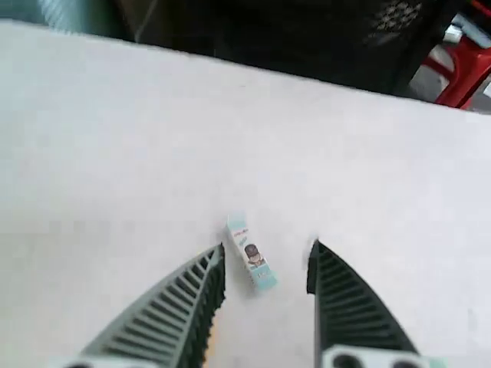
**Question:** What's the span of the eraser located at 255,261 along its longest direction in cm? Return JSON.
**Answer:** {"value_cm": 5.8}

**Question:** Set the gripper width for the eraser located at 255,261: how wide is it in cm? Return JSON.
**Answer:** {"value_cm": 1.4}

